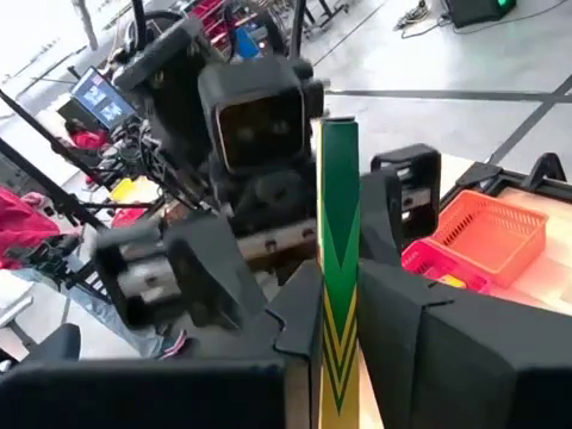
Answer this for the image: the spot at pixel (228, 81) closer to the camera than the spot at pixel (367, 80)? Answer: Yes.
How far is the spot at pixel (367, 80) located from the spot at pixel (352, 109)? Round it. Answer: About 0.43 meters, straight-line.
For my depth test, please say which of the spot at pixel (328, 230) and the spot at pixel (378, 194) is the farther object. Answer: The spot at pixel (378, 194) is further away.
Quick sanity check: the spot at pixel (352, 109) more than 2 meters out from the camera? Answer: Yes.
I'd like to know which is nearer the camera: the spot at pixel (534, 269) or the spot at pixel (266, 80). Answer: The spot at pixel (266, 80) sits closer.
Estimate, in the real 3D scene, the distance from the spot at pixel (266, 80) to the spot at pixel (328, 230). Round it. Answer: Estimated: 0.11 meters.
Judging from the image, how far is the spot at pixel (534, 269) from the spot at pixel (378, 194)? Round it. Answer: About 0.46 meters, straight-line.
